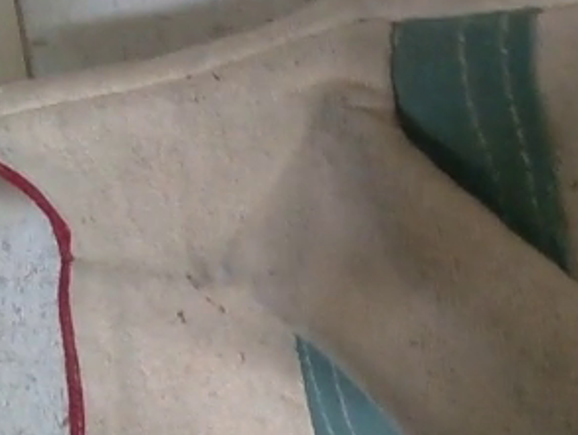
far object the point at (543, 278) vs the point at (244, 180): point at (244, 180)
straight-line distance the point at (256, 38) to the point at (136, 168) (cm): 5
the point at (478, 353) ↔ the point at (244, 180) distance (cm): 6
